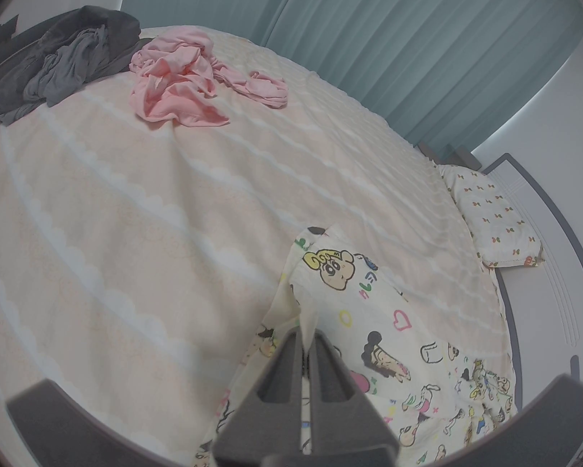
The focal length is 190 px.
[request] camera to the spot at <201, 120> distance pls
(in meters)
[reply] around 0.219 m
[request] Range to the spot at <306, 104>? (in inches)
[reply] around 16.5 in
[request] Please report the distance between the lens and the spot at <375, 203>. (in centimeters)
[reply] around 29.4 cm
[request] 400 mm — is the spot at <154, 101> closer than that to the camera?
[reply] yes
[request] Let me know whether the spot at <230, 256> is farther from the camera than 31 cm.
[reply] no
